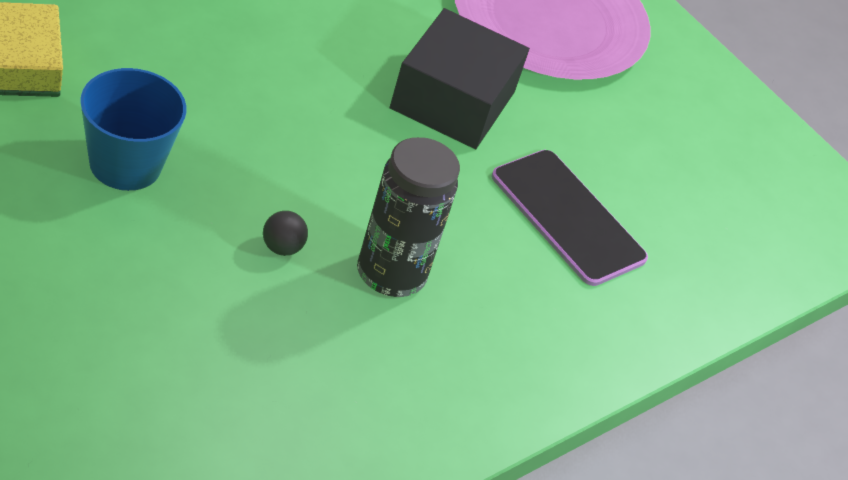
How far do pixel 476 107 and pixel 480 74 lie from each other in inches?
1.44

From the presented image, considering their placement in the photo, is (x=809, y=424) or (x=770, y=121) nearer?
(x=770, y=121)

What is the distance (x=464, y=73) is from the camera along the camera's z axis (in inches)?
68.09

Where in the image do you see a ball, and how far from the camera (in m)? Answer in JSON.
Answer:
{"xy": [285, 233], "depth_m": 1.578}

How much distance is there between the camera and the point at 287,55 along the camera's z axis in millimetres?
1785

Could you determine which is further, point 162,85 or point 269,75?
point 269,75

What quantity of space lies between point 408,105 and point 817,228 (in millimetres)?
418

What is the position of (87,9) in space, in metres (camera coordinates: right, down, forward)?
(-0.326, -0.224, 1.767)

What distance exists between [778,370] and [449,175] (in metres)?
1.117

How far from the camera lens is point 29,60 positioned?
165.0 centimetres

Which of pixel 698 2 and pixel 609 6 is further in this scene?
pixel 698 2

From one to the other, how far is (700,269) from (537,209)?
16.3 centimetres

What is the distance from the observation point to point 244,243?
1.606m

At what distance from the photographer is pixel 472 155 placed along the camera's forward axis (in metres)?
1.746

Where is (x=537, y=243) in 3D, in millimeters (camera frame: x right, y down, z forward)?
(105, 3, 1685)

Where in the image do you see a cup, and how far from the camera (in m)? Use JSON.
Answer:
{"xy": [133, 117], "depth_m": 1.642}

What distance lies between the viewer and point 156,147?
1.574m

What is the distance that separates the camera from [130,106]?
64.38 inches

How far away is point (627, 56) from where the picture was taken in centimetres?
187.6
